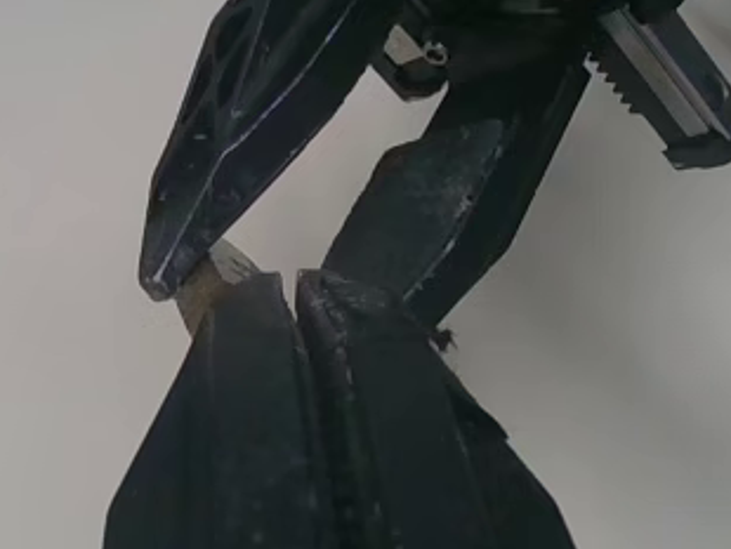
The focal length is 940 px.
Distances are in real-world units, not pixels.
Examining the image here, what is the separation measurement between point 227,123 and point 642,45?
2.57 inches

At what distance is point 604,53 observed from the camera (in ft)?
0.48

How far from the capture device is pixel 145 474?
0.07 metres

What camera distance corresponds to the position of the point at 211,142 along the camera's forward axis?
114mm

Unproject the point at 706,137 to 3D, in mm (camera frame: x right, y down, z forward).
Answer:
(51, -21, 151)

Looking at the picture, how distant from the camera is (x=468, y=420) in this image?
0.246 ft

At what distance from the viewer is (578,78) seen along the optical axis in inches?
5.75

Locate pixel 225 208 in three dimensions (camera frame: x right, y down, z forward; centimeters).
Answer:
(-1.7, -0.8, 11.2)

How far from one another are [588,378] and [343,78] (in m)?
0.14

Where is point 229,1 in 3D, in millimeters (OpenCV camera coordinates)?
(-19, -39, 130)

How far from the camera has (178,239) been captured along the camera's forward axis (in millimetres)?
110

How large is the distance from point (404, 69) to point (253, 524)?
0.12 metres

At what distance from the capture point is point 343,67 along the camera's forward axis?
0.401ft

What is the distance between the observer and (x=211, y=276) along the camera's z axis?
113mm

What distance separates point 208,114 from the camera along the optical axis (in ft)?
0.39

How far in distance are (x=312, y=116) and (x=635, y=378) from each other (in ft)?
0.49
